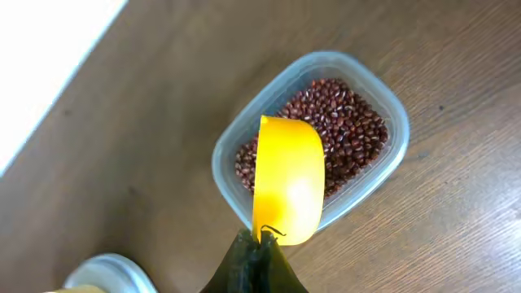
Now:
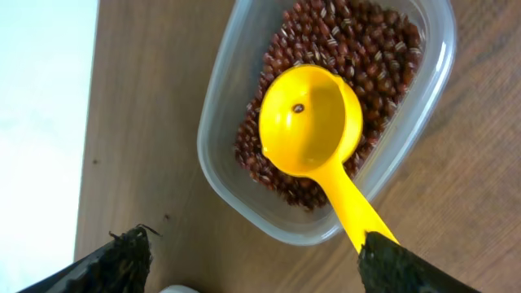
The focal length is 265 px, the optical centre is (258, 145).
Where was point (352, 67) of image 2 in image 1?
[342, 135]
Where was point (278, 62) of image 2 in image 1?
[295, 110]
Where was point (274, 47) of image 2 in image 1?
[296, 99]
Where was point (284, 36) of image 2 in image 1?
[306, 95]
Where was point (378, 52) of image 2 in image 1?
[362, 134]
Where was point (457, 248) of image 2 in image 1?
[360, 273]
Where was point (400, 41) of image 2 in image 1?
[376, 134]
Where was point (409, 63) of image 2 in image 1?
[376, 149]
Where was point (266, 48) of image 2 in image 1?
[290, 98]
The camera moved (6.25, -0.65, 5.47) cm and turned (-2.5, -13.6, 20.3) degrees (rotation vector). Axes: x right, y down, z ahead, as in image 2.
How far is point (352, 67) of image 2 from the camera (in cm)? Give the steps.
Match in image 1: (342, 135)
Lens distortion: small
Corrected for the turn = (342, 135) rotated by (2.5, 13.6, -20.3) degrees = (405, 78)
Disparity in x = 405 − 352 = 53 px
Pixels from centre = 405 − 258 = 147 px
Depth = (focal length × move right − pixels from centre × move ahead) / disparity = (265 × 6.25 − 147 × 5.47) / 53 = (1656.25 − 804.09) / 53 = 852.16 / 53 = 16.1 cm
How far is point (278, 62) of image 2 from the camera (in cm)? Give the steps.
Match in image 1: (295, 110)
Lens distortion: small
Corrected for the turn = (295, 110) rotated by (2.5, 13.6, -20.3) degrees = (344, 73)
Disparity in x = 344 − 278 = 66 px
Pixels from centre = 344 − 258 = 86 px
Depth = (focal length × move right − pixels from centre × move ahead) / disparity = (265 × 6.25 − 86 × 5.47) / 66 = (1656.25 − 470.42) / 66 = 1185.83 / 66 = 18.0 cm
